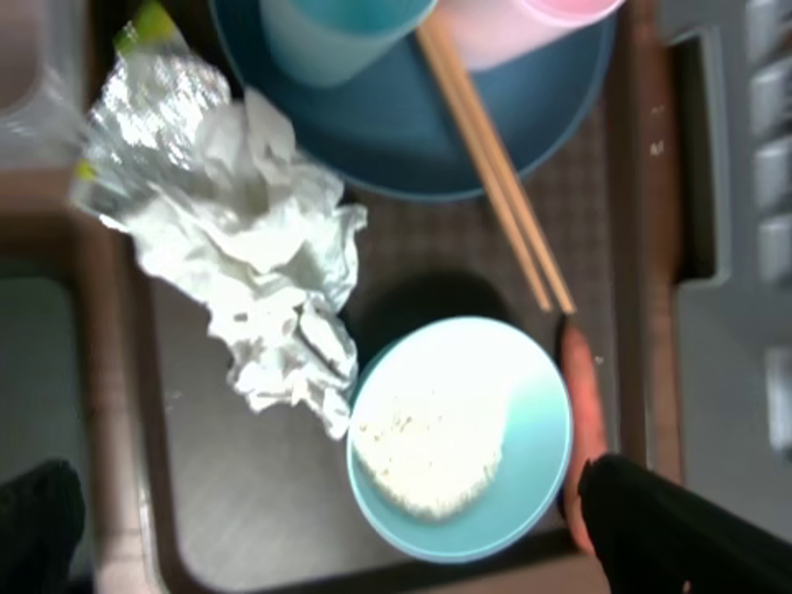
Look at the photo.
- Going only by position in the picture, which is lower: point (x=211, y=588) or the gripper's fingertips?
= Point (x=211, y=588)
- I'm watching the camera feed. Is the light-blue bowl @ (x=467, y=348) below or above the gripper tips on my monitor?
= Above
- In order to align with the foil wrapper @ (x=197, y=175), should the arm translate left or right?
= left
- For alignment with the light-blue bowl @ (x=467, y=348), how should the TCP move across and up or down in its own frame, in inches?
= right: 2.9 and down: 3.0
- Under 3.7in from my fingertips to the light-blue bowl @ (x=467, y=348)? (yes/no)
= No
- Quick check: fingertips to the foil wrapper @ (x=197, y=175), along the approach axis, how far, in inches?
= 6.9
